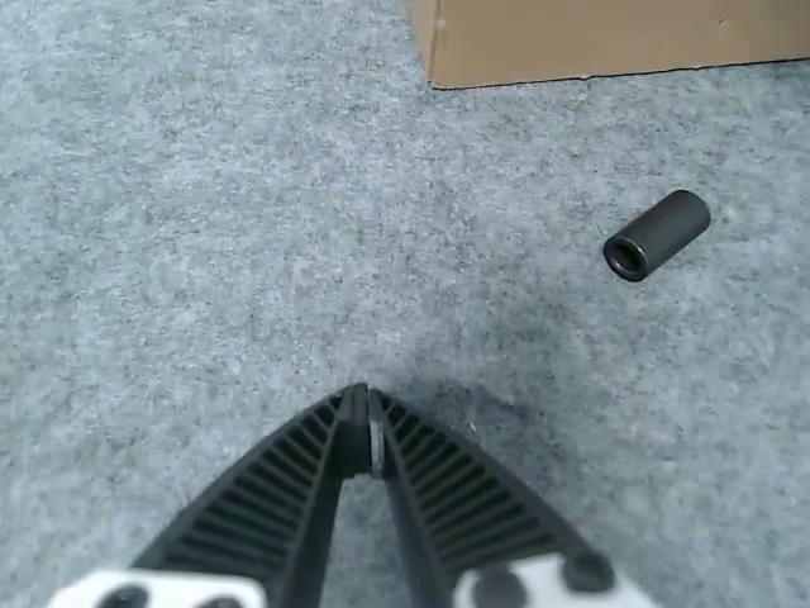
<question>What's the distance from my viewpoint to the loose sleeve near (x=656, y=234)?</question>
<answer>191 mm</answer>
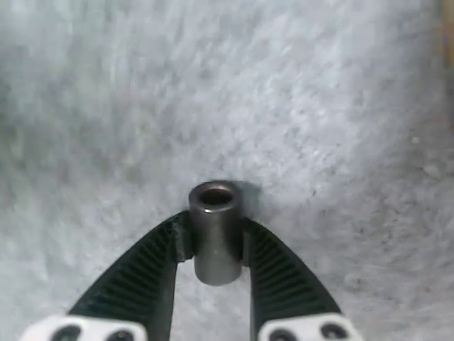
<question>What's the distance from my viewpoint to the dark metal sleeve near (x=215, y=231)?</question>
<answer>107 mm</answer>
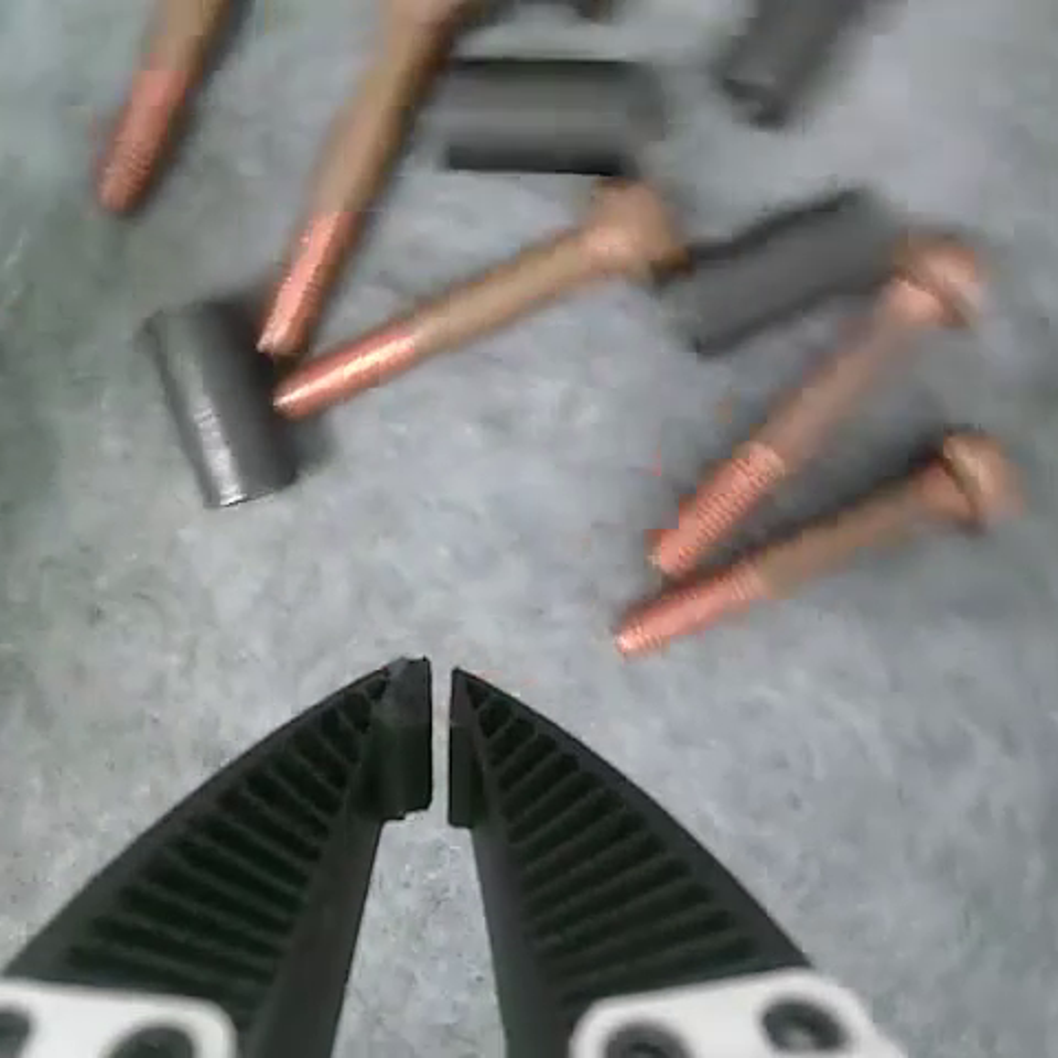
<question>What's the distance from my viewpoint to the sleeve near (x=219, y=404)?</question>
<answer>171 mm</answer>
